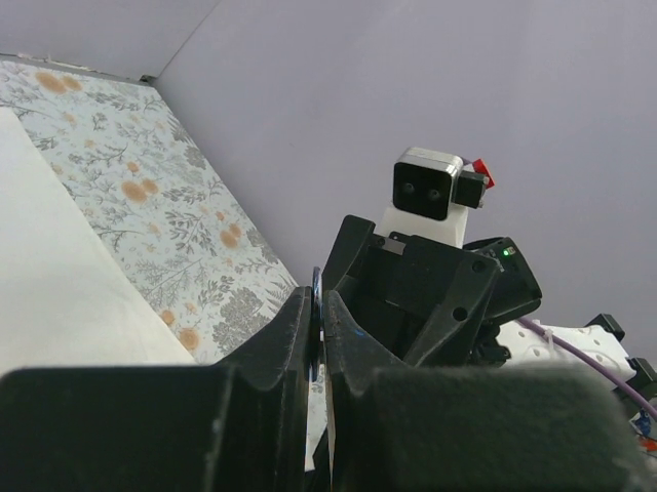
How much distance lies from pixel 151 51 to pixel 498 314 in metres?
0.79

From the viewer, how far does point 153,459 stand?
2.9cm

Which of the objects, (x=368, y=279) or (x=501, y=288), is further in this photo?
(x=501, y=288)

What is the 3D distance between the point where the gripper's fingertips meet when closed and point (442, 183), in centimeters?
15.4

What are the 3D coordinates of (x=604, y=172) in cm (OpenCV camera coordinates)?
(46.0, -12.5, 64.6)

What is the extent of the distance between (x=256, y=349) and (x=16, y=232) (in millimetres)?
450

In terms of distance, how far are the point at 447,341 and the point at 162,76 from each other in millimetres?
860

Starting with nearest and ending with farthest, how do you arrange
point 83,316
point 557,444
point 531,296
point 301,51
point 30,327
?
point 557,444, point 531,296, point 30,327, point 83,316, point 301,51

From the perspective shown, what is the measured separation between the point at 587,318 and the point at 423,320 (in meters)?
0.62

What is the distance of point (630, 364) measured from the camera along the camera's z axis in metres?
0.43

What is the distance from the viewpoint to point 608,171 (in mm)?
643

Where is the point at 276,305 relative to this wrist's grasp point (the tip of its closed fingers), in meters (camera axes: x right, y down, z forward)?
(-0.077, 0.083, 0.576)

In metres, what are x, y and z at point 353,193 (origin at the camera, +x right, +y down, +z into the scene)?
(0.065, -0.111, 0.790)

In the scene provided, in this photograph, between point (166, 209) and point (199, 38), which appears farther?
point (199, 38)

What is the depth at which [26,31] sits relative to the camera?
1.869ft

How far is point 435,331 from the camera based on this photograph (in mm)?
221

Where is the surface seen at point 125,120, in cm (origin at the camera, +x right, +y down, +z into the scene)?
(-33.3, -22.2, 68.4)

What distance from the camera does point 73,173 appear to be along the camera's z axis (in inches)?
20.74

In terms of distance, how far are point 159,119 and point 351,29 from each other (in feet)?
1.30

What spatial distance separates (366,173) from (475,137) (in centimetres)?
20.3

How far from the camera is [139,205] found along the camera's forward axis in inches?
23.31

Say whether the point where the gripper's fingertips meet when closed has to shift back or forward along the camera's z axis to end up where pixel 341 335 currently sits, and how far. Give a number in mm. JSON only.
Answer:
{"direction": "back", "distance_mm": 51}

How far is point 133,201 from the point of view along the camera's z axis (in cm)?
58.8

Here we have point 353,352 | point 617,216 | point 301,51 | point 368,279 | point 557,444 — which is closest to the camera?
point 557,444

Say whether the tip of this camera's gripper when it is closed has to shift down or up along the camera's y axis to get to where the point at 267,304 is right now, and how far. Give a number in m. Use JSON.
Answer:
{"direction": "down", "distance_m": 0.078}

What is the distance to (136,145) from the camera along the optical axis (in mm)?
668

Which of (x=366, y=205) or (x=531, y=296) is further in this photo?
(x=366, y=205)
